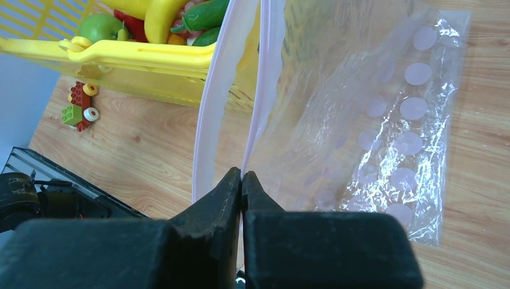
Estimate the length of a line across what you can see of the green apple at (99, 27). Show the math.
Physical size ≈ 7.4 cm
Edges: (77, 31), (122, 24)
Apparent size = √((122 − 77)² + (31 − 24)²) = 46 px
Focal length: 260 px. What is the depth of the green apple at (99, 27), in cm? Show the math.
Depth = focal length × physical size ÷ apparent size = 260 × 7.4 ÷ 46 = 41.8 cm
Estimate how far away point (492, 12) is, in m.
0.307
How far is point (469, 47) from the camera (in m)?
0.307
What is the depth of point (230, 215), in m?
0.083
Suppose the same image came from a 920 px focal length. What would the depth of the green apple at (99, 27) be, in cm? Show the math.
Depth = focal length × physical size ÷ apparent size = 920 × 7.4 ÷ 46 = 148.0 cm
